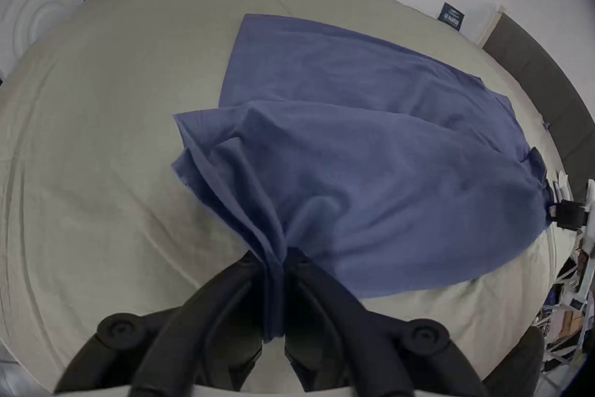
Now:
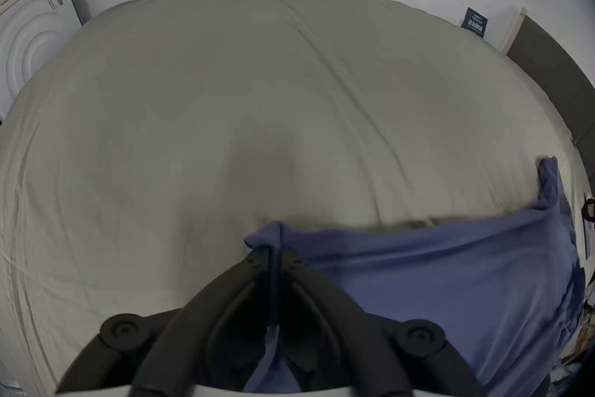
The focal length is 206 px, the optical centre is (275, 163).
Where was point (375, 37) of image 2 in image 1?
[345, 10]
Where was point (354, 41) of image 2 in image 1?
[326, 11]
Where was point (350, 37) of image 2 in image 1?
[323, 8]
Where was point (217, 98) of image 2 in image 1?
[221, 31]
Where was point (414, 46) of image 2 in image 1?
[379, 20]
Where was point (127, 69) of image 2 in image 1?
[144, 19]
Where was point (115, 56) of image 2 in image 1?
[130, 13]
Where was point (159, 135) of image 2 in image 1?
[178, 48]
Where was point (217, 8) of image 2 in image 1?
out of view
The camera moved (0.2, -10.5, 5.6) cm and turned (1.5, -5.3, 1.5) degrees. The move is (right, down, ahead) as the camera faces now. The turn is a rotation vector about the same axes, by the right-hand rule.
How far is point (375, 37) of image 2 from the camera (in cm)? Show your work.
Match in image 1: (345, 10)
Lens distortion: too large to triangulate
Depth ~ 28.5 cm
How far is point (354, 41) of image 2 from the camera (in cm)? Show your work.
Match in image 1: (326, 11)
Lens distortion: too large to triangulate
Depth ~ 26.4 cm
